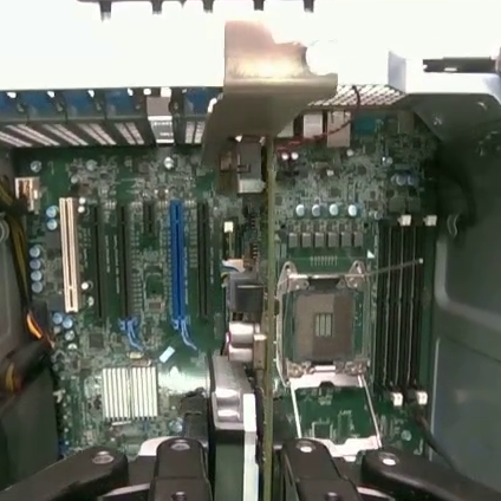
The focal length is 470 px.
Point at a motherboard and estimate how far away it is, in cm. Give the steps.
Pixel: (149, 241)
Endpoints: (32, 287), (428, 282)
Size in the image = sqrt((428 - 32)^2 + (287 - 282)^2) = 396 px
True size ≈ 31.3 cm
Depth = focal length * true size / size in the image = 470 * 31.3 / 396 = 37.1 cm
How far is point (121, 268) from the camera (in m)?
0.362
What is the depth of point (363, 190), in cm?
36.5
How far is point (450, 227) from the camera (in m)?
0.352
